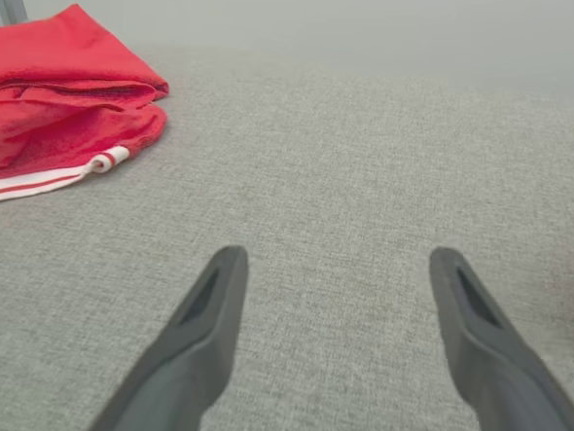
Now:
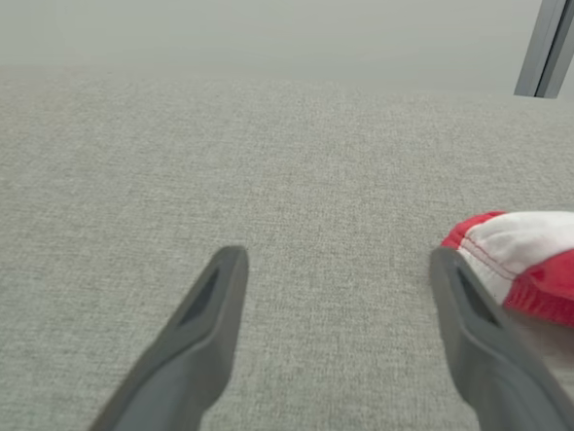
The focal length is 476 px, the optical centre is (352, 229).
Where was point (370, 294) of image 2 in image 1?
[521, 234]
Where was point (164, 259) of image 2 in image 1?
[361, 193]
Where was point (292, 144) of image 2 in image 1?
[442, 123]
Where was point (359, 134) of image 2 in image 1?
[497, 121]
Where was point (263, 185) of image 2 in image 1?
[425, 150]
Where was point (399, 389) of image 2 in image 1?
[551, 297]
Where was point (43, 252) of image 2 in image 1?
[270, 179]
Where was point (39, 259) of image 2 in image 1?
[269, 184]
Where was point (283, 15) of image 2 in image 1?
[404, 19]
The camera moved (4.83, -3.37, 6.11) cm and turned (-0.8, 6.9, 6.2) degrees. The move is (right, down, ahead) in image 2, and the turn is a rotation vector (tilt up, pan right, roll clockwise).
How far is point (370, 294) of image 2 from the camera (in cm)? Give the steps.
Match in image 1: (521, 234)
Lens distortion: small
Corrected for the turn = (521, 234) rotated by (0.8, -6.9, -6.2) degrees = (458, 213)
Shift in x = 458 - 370 = 88 px
Pixels from centre = 458 - 352 = 106 px
Depth = (focal length * move right - pixels from centre * move ahead) / shift = (476 * 4.83 - 106 * 6.11) / 88 = (2299.08 - 647.66) / 88 = 1651.42 / 88 = 18.8 cm
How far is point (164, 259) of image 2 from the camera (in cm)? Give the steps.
Match in image 1: (361, 193)
Lens distortion: small
Corrected for the turn = (361, 193) rotated by (0.8, -6.9, -6.2) degrees = (299, 188)
Shift in x = 299 - 164 = 135 px
Pixels from centre = 299 - 352 = -53 px
Depth = (focal length * move right - pixels from centre * move ahead) / shift = (476 * 4.83 - (-53) * 6.11) / 135 = (2299.08 - (-323.83)) / 135 = 2622.91 / 135 = 19.4 cm
